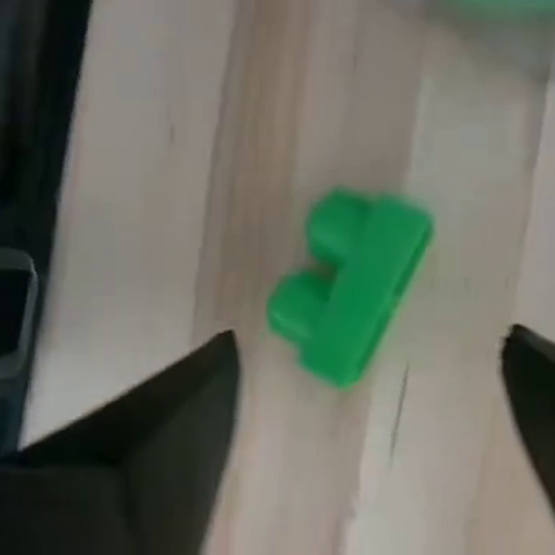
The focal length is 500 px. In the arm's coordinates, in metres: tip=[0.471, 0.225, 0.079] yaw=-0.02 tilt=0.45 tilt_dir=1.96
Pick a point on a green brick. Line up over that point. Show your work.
Green brick: at (349, 285)
Spot straight below the gripper: (404, 334)
Offset right in the picture: about -0.017 m
Offset up in the picture: about 0.018 m
Picture right, in the arm's axes = (cos(yaw), sin(yaw)) = (cos(-0.02), sin(-0.02)) = (1.000, -0.020)
Picture up, in the arm's axes = (-sin(yaw), cos(yaw)) = (0.020, 1.000)
Move = offset right * picture right + offset up * picture up = -0.017 * (1.000, -0.020) + 0.018 * (0.020, 1.000) = (-0.017, 0.018) m
Goal = tip + move = (0.471, 0.225) + (-0.017, 0.018) = (0.454, 0.243) m
Distance to move = sqrt((-0.017)^2 + 0.018^2) = 0.025 m
Lined up to begin with (within 0.02 m)? 0.025 >= 0.02, so no
